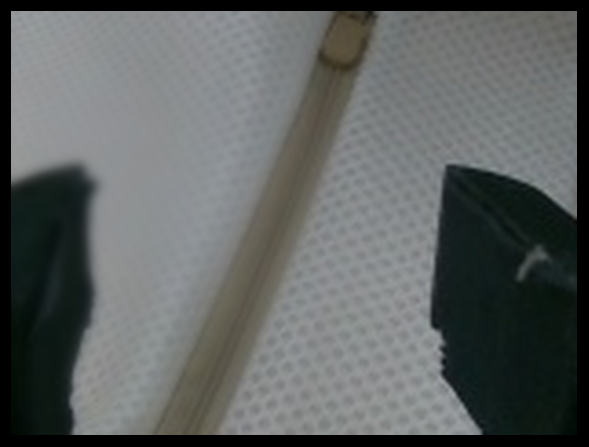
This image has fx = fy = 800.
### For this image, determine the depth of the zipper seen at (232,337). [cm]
The zipper seen at (232,337) lies at roughly 21.0 cm from the camera.

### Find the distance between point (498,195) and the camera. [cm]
Point (498,195) lies at roughly 9.7 cm from the camera.

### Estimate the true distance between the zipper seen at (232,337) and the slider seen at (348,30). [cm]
The slider seen at (348,30) lies at a distance from the zipper seen at (232,337) of about 10.3 cm.

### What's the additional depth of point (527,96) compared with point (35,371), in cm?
Point (527,96) is more remote from the camera than point (35,371) by 17.6 cm.

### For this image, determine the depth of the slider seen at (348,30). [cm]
From the lens, the slider seen at (348,30) is about 24.7 cm away.

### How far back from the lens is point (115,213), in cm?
The distance between the lens and point (115,213) is 23.2 cm.

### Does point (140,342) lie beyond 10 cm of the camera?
Yep

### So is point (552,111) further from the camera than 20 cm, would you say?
Yep

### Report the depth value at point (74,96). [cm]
Measured from the camera, point (74,96) is 25.6 cm away.

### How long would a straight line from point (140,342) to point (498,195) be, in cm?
The 3D distance between point (140,342) and point (498,195) comes to 13.3 cm.

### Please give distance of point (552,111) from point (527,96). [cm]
The estimated distance from point (527,96) to point (552,111) is 0.9 cm.

